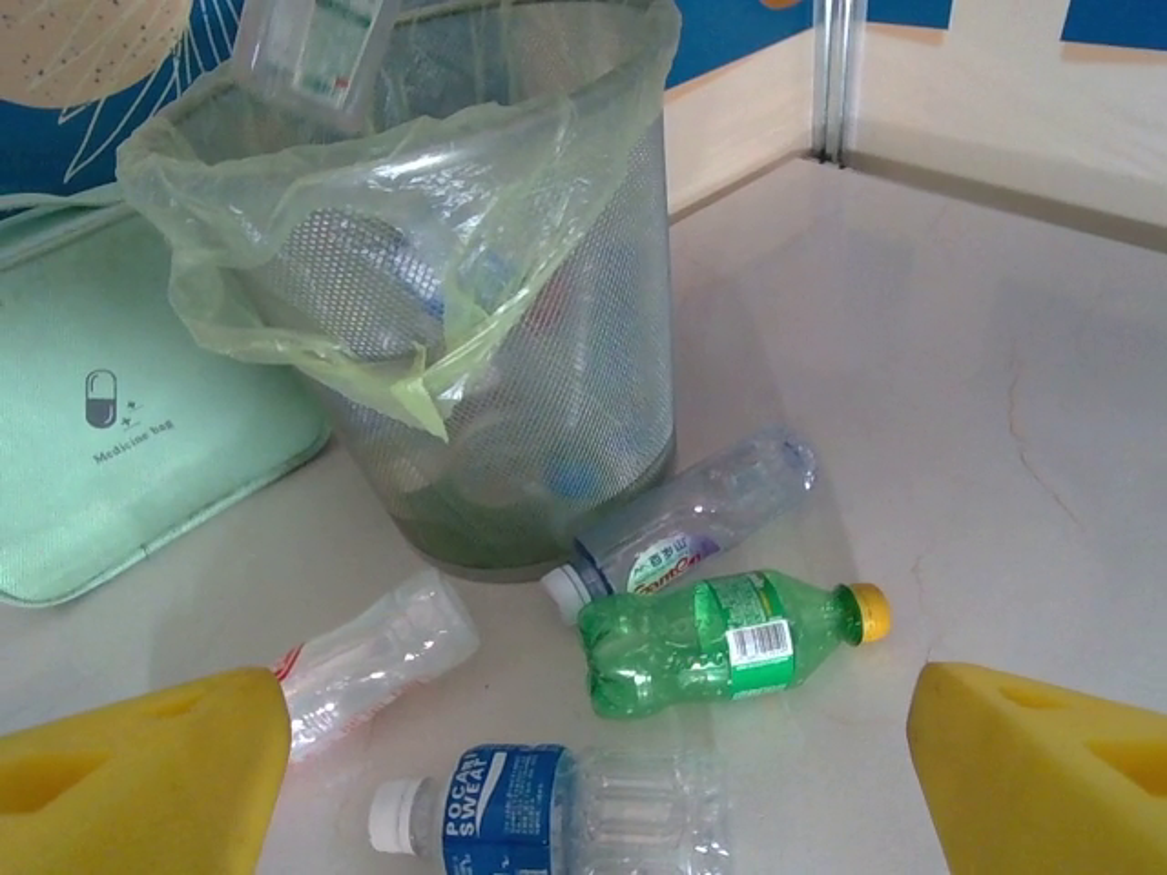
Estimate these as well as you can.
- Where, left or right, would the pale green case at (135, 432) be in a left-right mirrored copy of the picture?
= right
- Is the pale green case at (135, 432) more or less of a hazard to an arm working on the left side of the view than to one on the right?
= more
